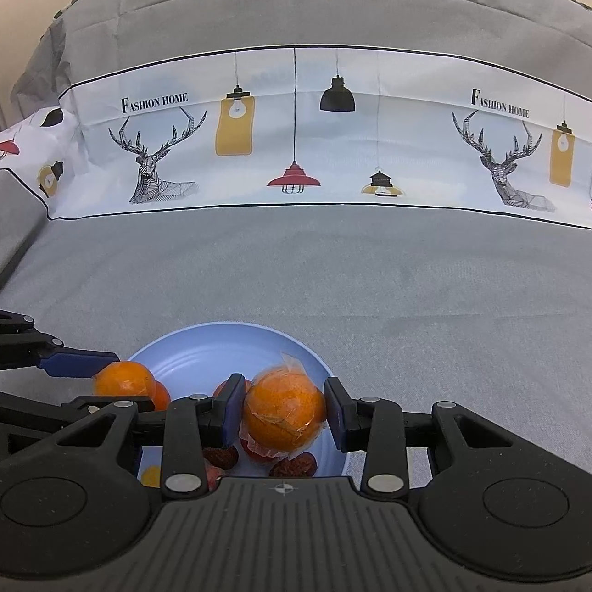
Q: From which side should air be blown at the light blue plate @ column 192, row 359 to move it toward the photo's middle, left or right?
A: left
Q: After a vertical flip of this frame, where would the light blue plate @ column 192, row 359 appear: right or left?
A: left
